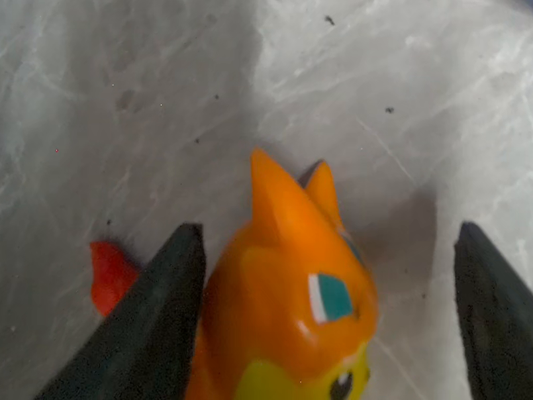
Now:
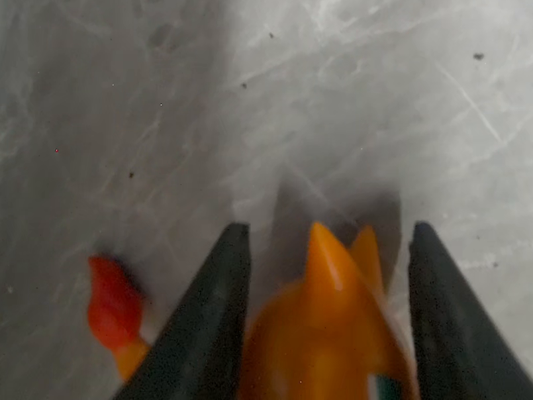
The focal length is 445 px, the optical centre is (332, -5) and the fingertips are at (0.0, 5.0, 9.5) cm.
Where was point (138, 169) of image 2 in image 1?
[114, 216]
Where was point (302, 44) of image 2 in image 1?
[242, 104]
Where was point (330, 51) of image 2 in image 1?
[266, 109]
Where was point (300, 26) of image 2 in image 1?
[240, 88]
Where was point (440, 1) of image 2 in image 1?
[353, 63]
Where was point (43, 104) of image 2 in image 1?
[33, 162]
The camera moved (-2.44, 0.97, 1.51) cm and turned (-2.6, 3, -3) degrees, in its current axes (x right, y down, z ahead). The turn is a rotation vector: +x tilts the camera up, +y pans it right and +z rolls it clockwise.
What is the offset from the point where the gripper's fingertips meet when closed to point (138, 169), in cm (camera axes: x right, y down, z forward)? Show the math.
Match in image 1: (114, 216)
Lens distortion: small
Without the rotation = (114, 216) rotated by (2.6, -3, 3) degrees = (78, 185)
Disparity in x = 78 - 138 = -60 px
Pixels from centre = 78 - 332 = -254 px
Depth = (focal length * move right - pixels from centre * move ahead) / disparity = (445 * (-2.44) - (-254) * 1.51) / (-60) = (-1085.8 - (-383.54)) / (-60) = -702.26 / (-60) = 11.7 cm
Right of the camera ≈ -5.1 cm
Down from the camera ≈ 4.3 cm
From the fingertips = (right, down, depth) - fingertips = (-5.1, 4.3, 11.7) - (0.0, 5.0, 9.5) = (-5.1, -0.7, 2.2) cm
Would the fingertips close on that exact spot? no
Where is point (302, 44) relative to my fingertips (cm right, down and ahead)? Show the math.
Match in image 1: (242, 104)
Lens distortion: small
Without the rotation = (242, 104) rotated by (2.6, -3, 3) degrees = (213, 79)
Disparity in x = 213 - 302 = -89 px
Pixels from centre = 213 - 332 = -119 px
Depth = (focal length * move right - pixels from centre * move ahead) / disparity = (445 * (-2.44) - (-119) * 1.51) / (-89) = (-1085.8 - (-179.69)) / (-89) = -906.11 / (-89) = 10.2 cm
Right of the camera = (x - centre x) * depth / focal length = (302 - 332) * 10.2 / 445 = -0.7 cm
Down from the camera = (y - centre y) * depth / focal length = (44 - (-5)) * 10.2 / 445 = 1.1 cm
From the fingertips = (right, down, depth) - fingertips = (-0.7, 1.1, 10.2) - (0.0, 5.0, 9.5) = (-0.7, -3.9, 0.7) cm
Would the fingertips close on that exact spot? no
